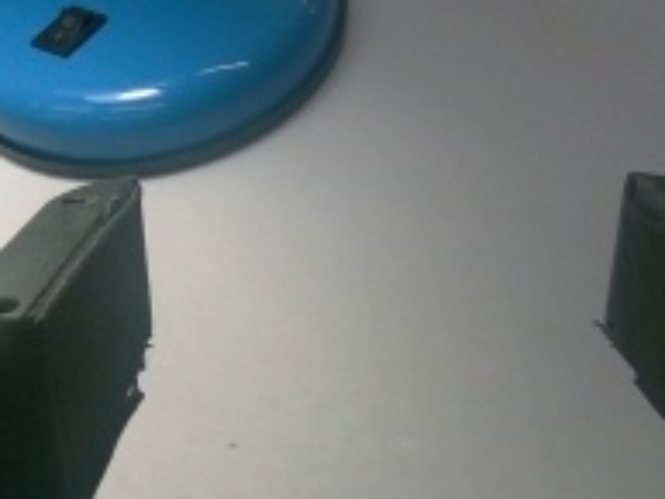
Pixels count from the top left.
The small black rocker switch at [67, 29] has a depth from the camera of 9.4 inches.
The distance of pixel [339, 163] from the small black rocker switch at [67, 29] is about 3.9 inches.
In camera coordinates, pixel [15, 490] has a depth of 2.9 inches.
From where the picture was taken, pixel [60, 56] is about 9.2 inches away.
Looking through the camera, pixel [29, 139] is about 9.1 inches away.
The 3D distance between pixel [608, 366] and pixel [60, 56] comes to 7.2 inches.
